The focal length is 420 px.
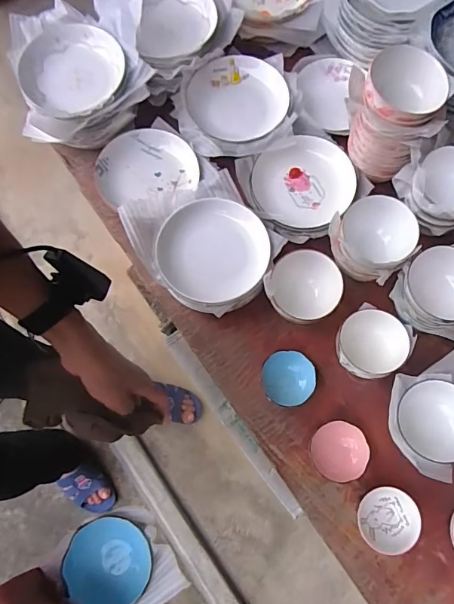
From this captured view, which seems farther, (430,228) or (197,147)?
(197,147)

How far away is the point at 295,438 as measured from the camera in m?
0.703

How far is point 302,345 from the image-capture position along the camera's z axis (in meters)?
0.770

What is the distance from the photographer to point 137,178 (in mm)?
883

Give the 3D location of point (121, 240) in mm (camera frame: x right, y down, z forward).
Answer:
(-204, -113, 866)

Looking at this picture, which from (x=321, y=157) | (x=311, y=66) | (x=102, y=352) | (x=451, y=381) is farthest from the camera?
(x=311, y=66)

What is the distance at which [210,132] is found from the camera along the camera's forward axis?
87.9 cm

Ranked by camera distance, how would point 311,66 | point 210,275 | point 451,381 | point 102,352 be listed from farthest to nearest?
point 311,66 > point 210,275 > point 451,381 > point 102,352

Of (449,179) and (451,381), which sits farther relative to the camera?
(449,179)

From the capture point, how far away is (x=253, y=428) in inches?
28.07

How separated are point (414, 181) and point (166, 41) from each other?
1.934 feet

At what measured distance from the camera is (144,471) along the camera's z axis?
112.5 centimetres

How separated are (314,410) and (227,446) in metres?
0.521

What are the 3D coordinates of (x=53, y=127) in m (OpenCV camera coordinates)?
(-0.319, -0.317, 0.854)

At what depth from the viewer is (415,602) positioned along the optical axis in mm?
592

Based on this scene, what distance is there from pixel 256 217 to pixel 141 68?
1.216 feet

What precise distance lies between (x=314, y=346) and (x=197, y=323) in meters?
0.219

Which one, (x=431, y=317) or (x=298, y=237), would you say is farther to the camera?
(x=298, y=237)

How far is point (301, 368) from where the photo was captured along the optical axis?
0.712 metres

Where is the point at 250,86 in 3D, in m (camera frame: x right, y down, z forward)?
(0.054, -0.436, 0.923)

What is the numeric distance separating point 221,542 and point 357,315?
76.1 centimetres

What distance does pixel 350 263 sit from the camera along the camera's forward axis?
0.715 meters

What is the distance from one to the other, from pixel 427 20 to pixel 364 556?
0.918 m
